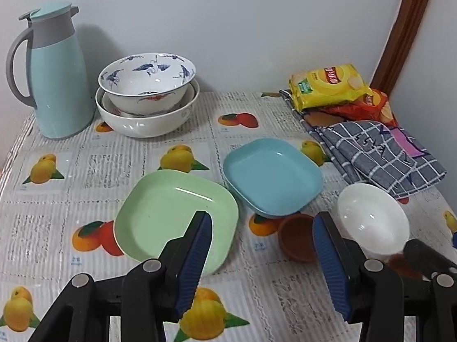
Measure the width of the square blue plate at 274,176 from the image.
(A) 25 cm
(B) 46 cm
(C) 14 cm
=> C
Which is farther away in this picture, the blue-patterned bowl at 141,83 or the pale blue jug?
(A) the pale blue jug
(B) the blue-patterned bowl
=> B
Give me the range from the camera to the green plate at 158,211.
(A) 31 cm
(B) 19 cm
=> A
